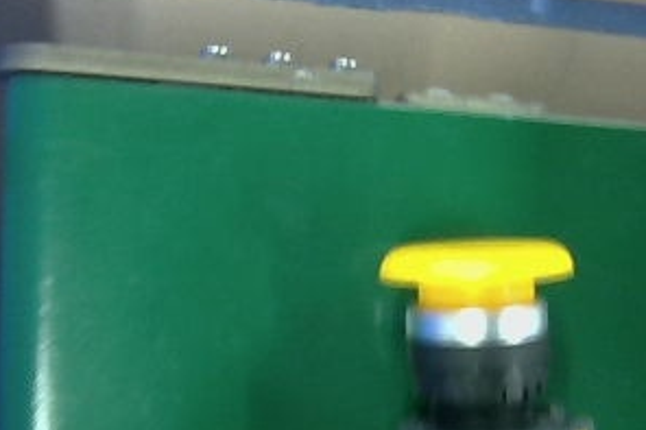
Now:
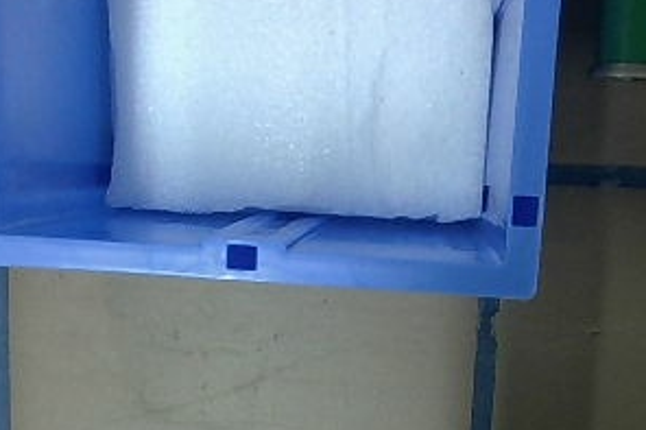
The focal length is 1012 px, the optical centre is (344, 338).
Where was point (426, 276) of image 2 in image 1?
out of view
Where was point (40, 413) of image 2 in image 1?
out of view
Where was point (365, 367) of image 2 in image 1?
out of view
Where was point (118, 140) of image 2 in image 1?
out of view
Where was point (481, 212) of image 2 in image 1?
out of view
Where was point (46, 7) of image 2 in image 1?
out of view
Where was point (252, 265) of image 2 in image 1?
out of view
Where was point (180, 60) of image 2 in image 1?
out of view
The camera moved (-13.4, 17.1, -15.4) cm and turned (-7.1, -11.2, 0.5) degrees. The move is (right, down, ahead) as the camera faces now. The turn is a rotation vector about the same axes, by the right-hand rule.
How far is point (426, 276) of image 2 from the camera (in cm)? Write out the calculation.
In image 1: out of view, so can't triangulate
Depth ≈ 33.8 cm
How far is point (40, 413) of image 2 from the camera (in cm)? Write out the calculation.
In image 1: out of view, so can't triangulate
Depth ≈ 50.6 cm
